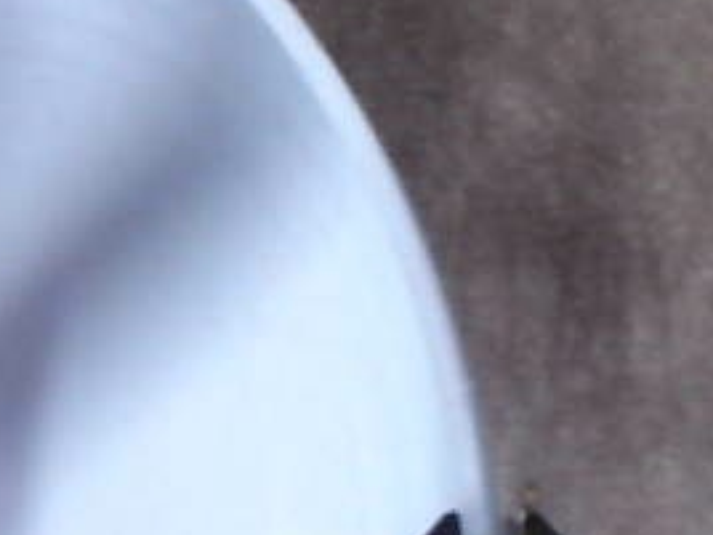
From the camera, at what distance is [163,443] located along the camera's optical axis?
17.5 centimetres

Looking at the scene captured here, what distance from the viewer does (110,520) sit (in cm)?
17.9

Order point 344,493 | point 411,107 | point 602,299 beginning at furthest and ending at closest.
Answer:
point 411,107, point 602,299, point 344,493

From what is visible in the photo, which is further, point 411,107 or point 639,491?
point 411,107

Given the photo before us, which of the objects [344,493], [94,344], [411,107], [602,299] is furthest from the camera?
[411,107]

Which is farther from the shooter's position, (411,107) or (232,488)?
(411,107)

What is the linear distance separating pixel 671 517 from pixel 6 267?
0.112 m

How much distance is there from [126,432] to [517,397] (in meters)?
0.069

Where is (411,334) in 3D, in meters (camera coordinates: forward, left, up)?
(0.149, -0.007, -0.008)

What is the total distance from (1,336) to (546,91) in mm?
99

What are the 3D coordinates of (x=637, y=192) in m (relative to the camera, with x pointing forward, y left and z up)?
(0.201, -0.048, 0.013)

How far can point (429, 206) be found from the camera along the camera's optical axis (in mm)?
223

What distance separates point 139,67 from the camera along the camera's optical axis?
17.0 cm

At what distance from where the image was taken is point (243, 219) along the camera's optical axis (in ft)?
0.541

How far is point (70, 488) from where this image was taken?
0.183 metres

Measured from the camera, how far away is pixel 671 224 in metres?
0.197

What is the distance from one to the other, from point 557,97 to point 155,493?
0.097 m

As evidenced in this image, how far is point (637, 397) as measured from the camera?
0.198 m

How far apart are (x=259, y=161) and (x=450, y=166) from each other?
0.067m

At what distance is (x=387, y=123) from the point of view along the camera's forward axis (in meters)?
0.230

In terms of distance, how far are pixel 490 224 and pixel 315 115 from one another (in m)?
0.070

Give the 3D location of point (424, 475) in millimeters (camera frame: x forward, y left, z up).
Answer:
(147, -8, -26)

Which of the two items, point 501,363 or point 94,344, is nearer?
point 94,344
